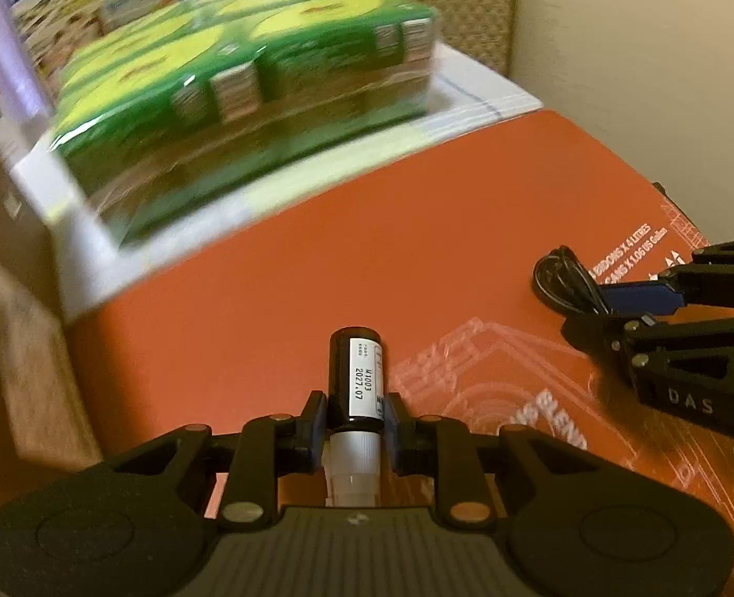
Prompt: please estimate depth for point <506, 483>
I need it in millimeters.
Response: 82mm.

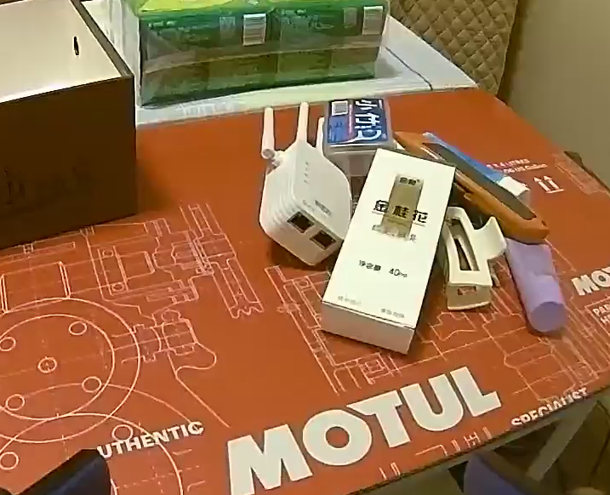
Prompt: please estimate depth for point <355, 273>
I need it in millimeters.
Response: 392mm.

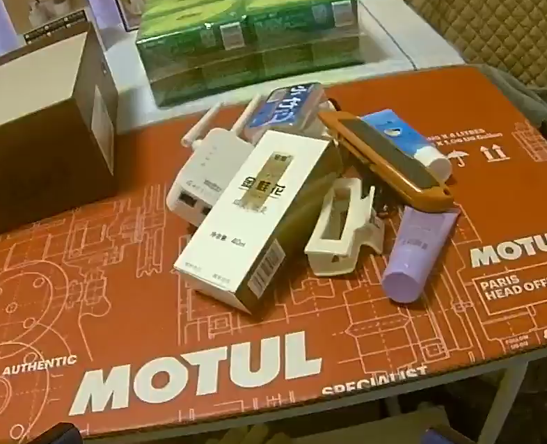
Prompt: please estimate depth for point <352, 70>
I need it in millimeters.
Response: 628mm.

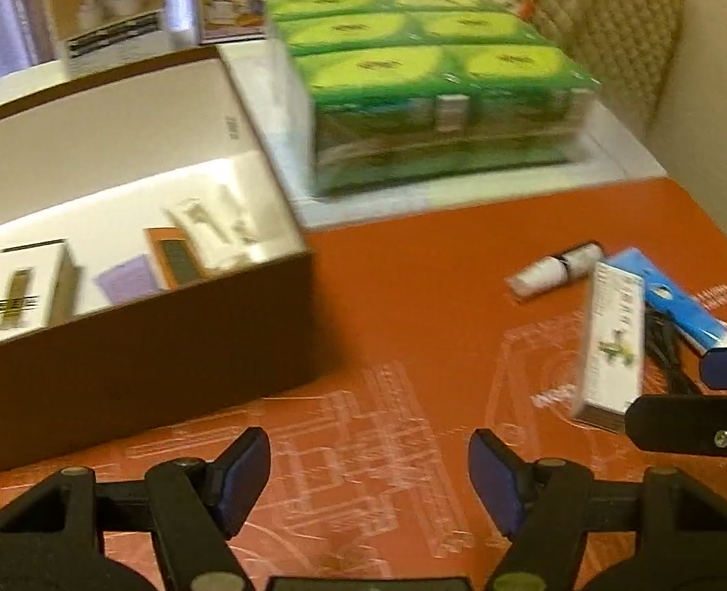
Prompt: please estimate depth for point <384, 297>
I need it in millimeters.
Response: 367mm.

